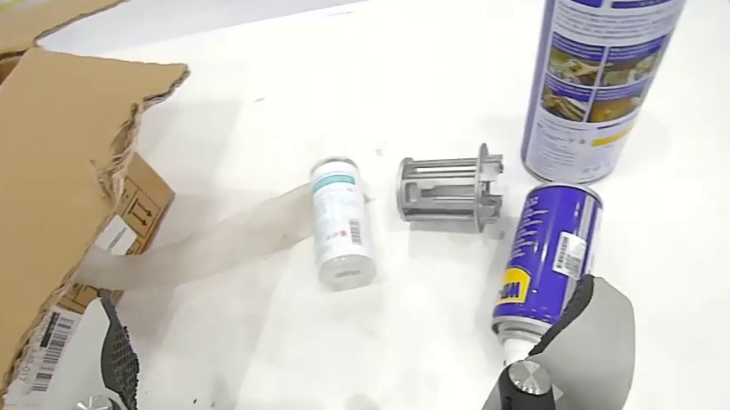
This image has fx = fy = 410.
1. How wide does the white bottle measure?
around 4.0 cm
2. Okay, and how long is the white bottle?
around 10.0 cm
3. Range to the small blue can?
around 21.4 cm
